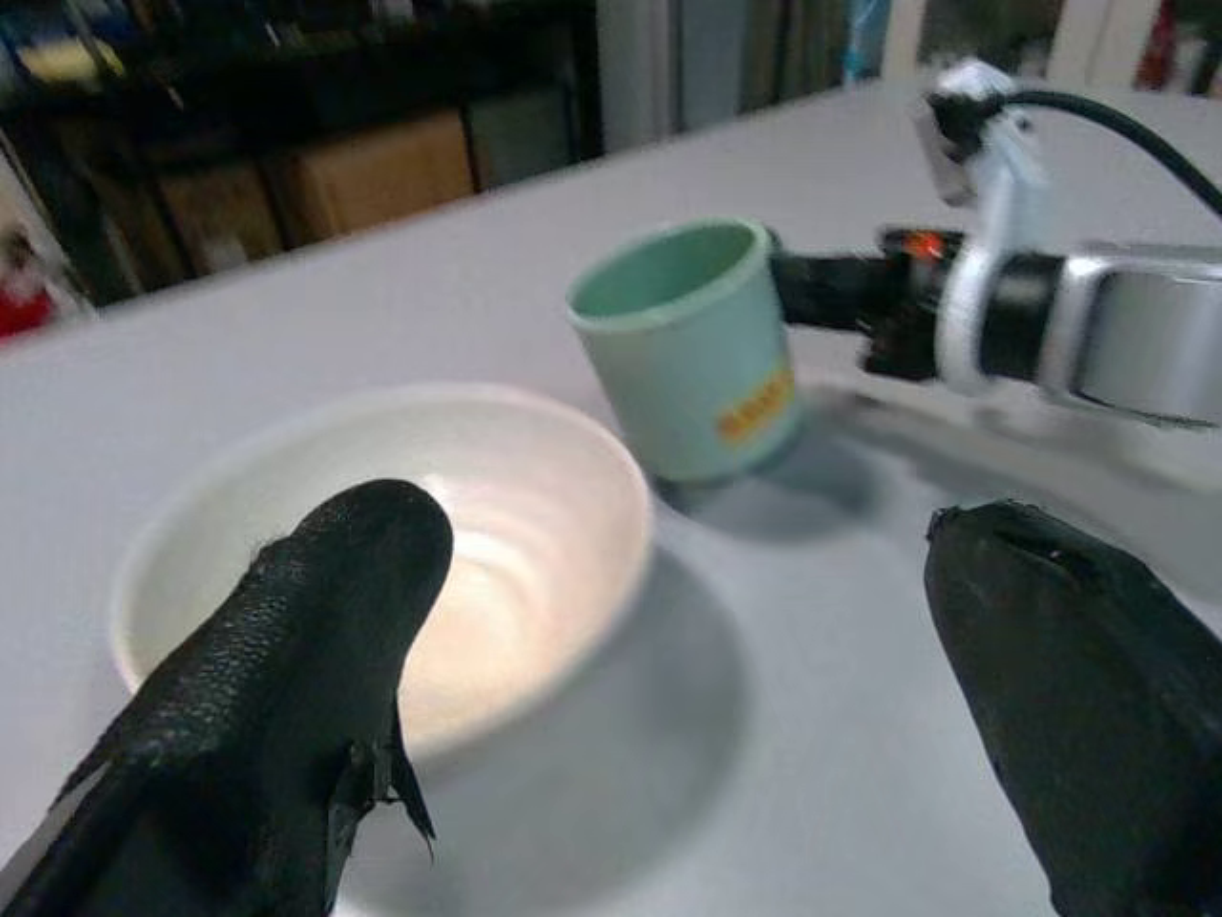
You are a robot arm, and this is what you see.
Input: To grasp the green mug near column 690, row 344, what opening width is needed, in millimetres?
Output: approx. 75 mm
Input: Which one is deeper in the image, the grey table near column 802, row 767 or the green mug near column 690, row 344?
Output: the green mug
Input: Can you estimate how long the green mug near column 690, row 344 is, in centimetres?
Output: approx. 10.7 cm
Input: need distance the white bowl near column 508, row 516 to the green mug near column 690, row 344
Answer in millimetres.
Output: approx. 91 mm
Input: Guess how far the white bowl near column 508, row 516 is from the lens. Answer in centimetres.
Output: approx. 28.8 cm
